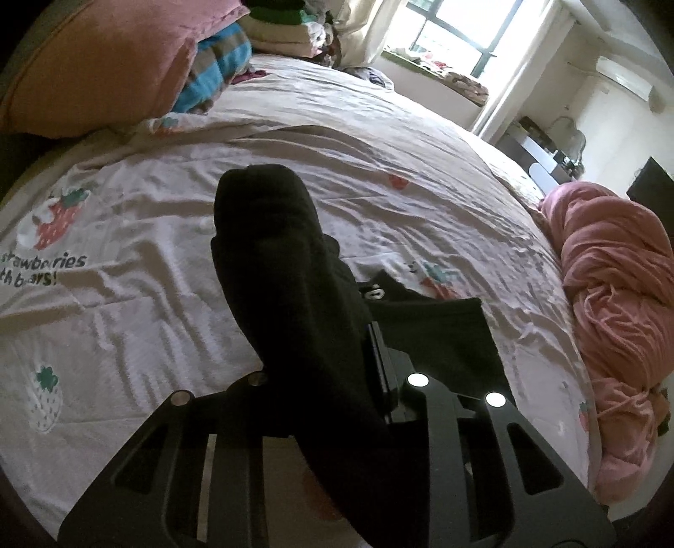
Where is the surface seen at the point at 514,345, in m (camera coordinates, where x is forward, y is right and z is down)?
(0.357, 0.307, 0.133)

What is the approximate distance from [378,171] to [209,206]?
31.8 cm

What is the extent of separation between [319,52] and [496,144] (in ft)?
7.29

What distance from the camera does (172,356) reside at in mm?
197

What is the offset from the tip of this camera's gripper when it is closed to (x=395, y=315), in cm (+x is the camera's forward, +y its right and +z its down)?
(16.8, 7.0, 2.0)

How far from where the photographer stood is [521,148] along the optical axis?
211.8 cm

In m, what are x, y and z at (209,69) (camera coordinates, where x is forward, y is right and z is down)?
(0.381, -0.271, -0.425)

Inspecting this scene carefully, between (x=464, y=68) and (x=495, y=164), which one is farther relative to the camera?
(x=464, y=68)

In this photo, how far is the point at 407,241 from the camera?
40.8 cm

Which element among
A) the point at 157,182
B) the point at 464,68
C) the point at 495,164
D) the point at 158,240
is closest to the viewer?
the point at 158,240

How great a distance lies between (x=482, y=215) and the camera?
21.85 inches

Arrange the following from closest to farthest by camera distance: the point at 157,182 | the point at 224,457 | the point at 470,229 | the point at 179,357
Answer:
the point at 224,457, the point at 179,357, the point at 157,182, the point at 470,229

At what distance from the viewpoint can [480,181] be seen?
76.7cm

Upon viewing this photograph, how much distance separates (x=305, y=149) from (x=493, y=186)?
2.462ft

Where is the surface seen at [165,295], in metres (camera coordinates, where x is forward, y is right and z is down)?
(0.223, -0.175, 0.027)

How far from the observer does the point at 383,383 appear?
0.237 feet

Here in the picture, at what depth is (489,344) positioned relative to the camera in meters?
0.30

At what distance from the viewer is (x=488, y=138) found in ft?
7.22

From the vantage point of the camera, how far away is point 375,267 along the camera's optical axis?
345mm

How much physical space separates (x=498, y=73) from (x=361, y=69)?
5.685 ft

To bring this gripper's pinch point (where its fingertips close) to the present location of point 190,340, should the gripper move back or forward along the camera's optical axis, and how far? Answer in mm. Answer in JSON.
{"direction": "forward", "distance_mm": 83}

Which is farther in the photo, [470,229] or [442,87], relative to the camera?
[442,87]

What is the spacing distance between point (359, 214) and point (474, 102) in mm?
2812

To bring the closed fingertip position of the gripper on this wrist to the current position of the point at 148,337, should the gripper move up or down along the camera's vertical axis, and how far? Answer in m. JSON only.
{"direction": "down", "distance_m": 0.031}

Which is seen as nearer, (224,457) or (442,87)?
(224,457)

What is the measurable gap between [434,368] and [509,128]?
3.19 m

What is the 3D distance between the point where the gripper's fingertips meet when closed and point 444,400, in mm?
75
